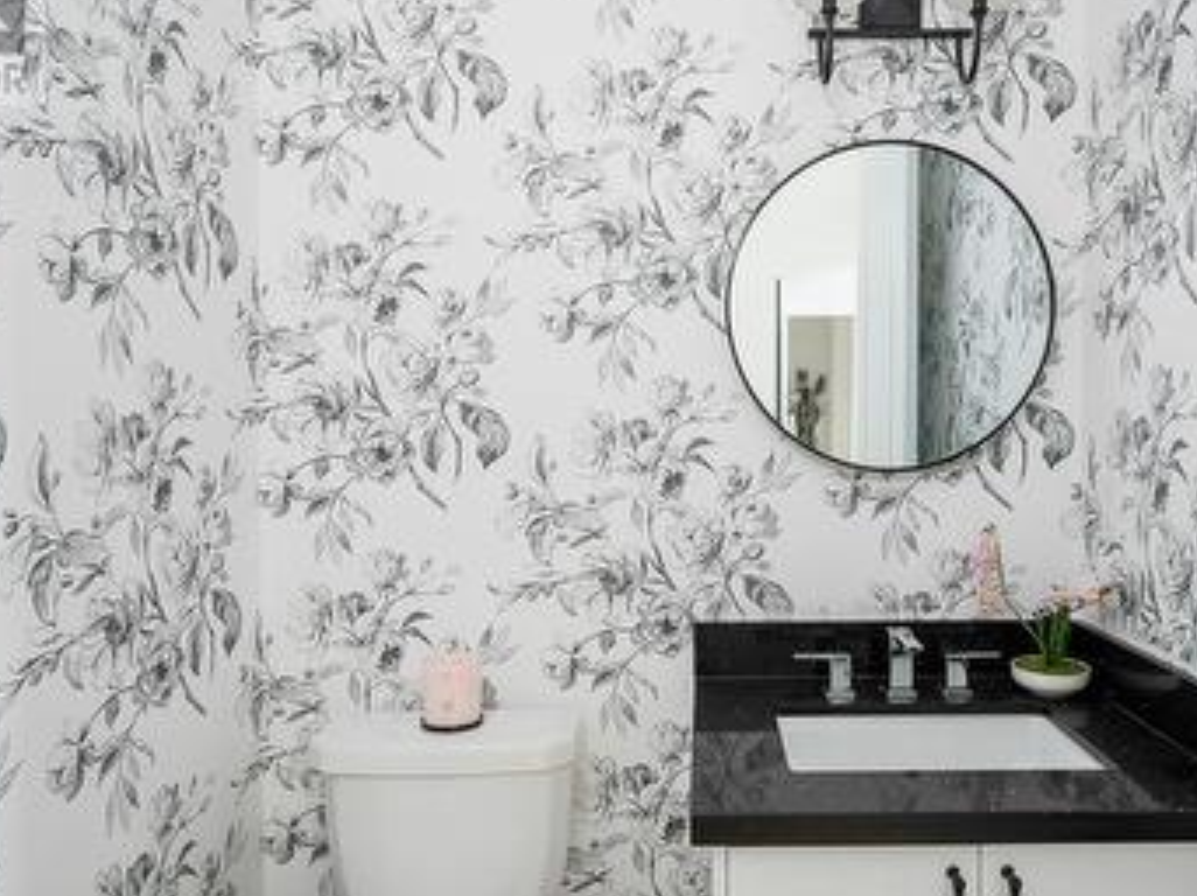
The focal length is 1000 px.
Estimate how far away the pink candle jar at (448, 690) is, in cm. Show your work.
Edge pixels: (451, 647), (451, 732)
True size: about 14.2 cm
Size in pixels = 732 - 647 = 85 px
Depth = focal length * true size / size in pixels = 1000 * 14.2 / 85 = 167.1 cm
